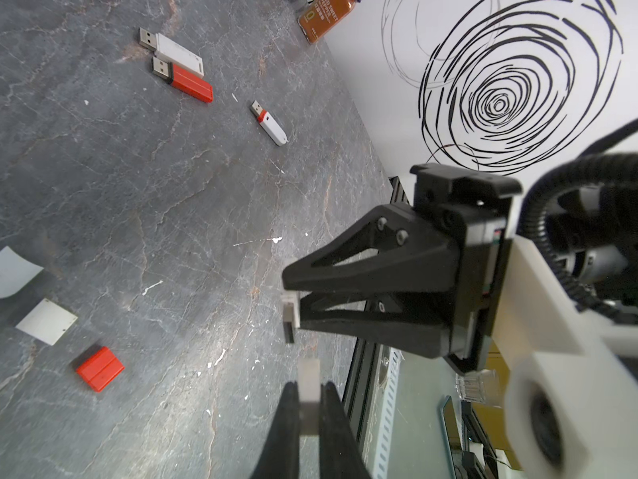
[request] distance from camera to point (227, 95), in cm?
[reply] 27.9 centimeters
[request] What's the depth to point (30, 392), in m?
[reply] 0.126 meters
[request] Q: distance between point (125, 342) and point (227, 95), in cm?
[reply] 23.4 centimeters
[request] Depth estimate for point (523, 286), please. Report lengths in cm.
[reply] 11.7 centimeters
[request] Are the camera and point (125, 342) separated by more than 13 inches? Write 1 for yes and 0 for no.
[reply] 0
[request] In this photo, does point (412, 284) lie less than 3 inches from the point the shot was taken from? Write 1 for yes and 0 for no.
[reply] 0
